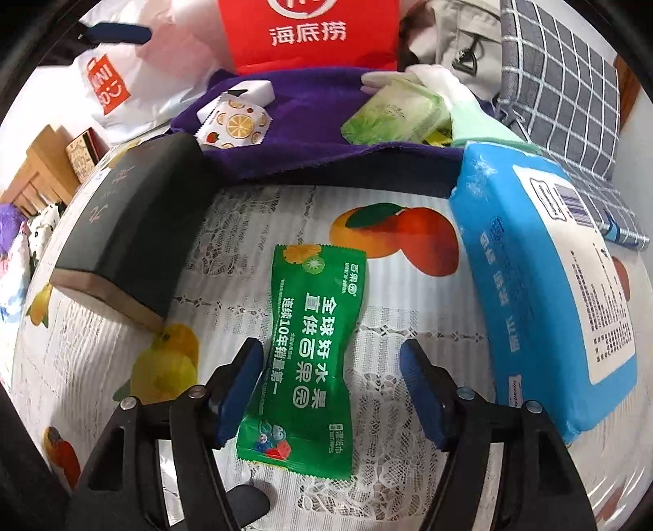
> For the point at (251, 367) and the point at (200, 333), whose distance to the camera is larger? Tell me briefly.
The point at (200, 333).
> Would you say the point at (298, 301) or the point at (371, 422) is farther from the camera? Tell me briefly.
The point at (298, 301) is the farther one.
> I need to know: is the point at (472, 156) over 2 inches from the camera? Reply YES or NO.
YES
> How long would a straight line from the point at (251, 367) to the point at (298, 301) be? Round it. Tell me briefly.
Estimated: 2 inches.
